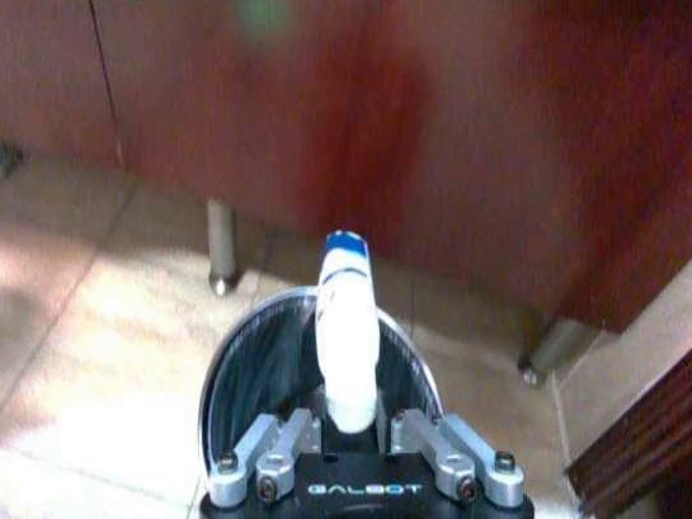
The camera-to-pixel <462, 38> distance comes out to 425 mm.
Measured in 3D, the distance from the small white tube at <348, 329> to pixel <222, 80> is 356 mm.
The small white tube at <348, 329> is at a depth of 223 mm.
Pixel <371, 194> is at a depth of 546 mm.
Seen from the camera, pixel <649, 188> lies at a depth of 487 mm.
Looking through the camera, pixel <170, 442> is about 607 mm away.
